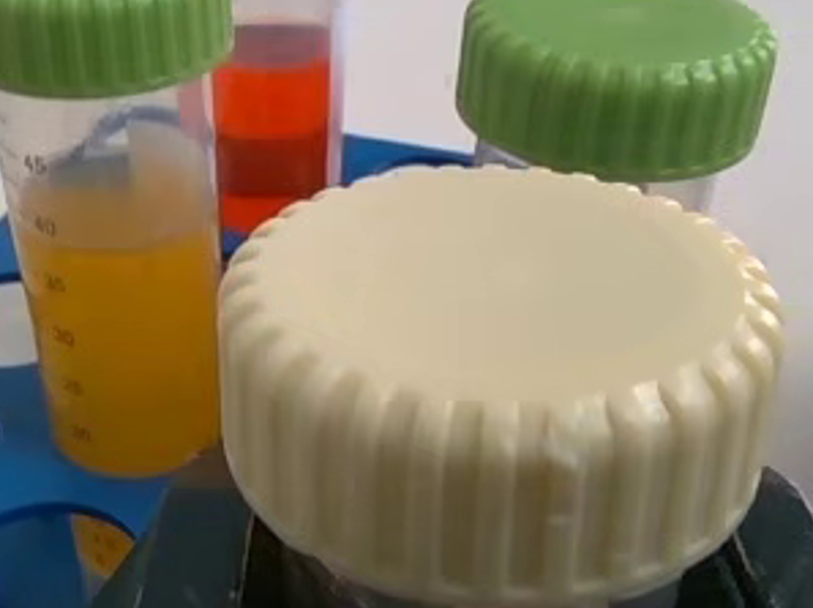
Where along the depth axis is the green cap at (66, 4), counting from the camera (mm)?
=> 117 mm
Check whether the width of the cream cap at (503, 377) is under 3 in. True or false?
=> true
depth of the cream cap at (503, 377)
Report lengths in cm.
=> 5.8 cm
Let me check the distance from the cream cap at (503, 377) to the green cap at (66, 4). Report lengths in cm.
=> 8.1 cm
